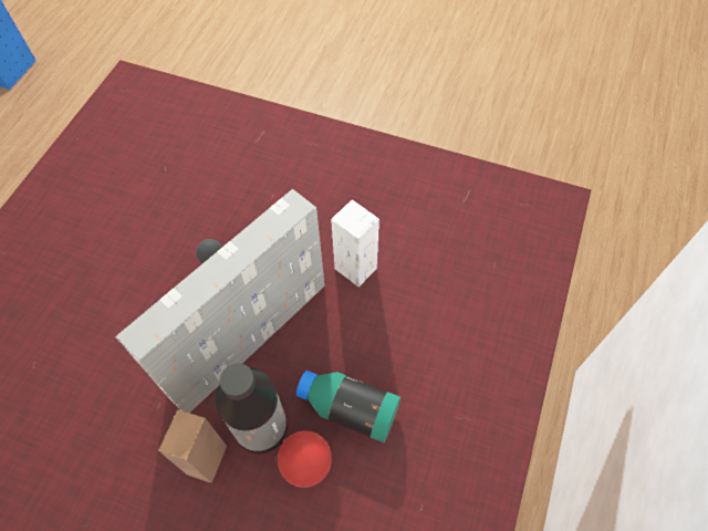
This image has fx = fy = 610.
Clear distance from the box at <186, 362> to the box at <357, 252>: 2.7 cm
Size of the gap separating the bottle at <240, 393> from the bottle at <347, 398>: 2.0 cm
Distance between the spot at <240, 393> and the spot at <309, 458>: 12.4 cm
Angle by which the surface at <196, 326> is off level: 90°
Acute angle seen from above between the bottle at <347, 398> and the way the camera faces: 67°
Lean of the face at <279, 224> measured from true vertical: 90°
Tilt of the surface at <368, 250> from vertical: 0°
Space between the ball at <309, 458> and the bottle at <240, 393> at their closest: 0.9 cm
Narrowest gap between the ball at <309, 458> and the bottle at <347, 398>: 2.0 cm
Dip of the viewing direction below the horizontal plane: 60°
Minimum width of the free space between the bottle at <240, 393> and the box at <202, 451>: 1.3 cm
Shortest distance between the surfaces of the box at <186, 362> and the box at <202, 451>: 3.4 cm
